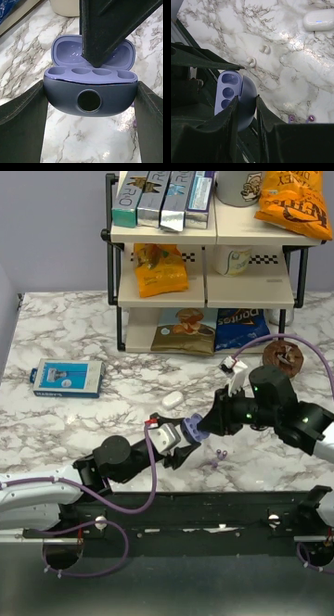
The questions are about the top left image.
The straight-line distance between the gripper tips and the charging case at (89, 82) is 2.8 centimetres.
